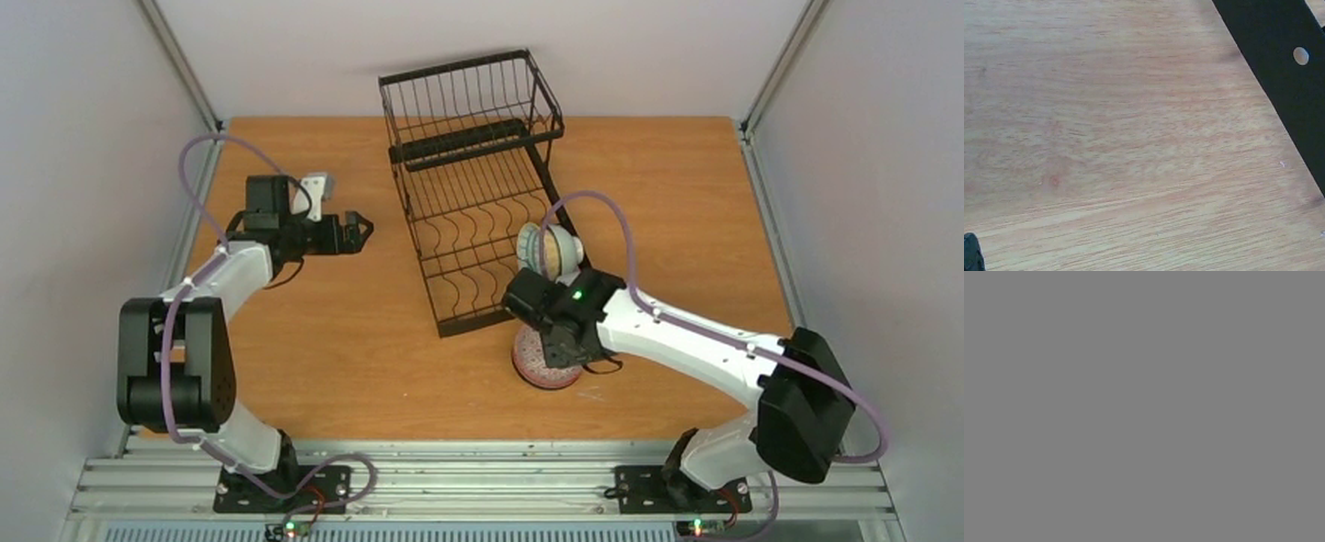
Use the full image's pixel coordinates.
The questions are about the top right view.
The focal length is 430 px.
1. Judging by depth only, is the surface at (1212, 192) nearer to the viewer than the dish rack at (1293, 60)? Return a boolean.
False
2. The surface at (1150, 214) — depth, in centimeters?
20.0 cm
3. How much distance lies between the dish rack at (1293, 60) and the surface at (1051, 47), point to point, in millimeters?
111 mm
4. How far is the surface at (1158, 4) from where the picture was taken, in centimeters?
22.7 cm
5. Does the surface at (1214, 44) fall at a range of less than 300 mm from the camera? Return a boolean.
True
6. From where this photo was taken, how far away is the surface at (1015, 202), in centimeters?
18.5 cm
